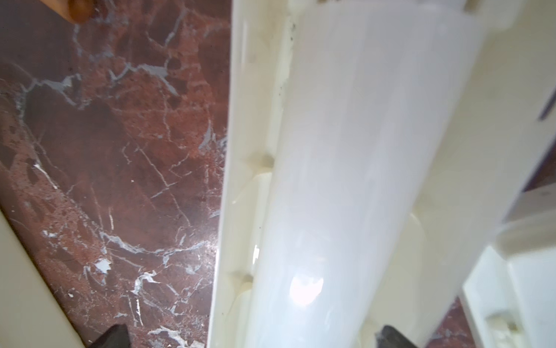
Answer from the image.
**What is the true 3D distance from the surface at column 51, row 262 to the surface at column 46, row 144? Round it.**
About 13 cm.

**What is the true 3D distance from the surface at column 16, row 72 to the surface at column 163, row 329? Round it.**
About 24 cm.

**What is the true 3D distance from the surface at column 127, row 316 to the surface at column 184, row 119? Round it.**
About 21 cm.

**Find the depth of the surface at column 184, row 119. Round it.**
16 cm, roughly.

